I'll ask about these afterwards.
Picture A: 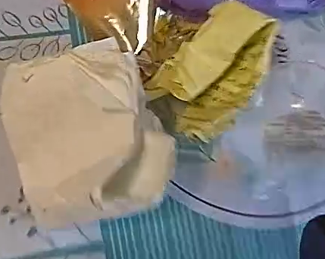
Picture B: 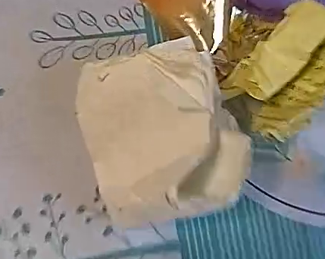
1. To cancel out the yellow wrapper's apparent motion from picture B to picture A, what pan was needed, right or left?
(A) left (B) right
(A) left
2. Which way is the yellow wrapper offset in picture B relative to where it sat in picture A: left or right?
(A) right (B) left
(A) right
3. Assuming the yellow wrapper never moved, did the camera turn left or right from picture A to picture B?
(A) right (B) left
(B) left
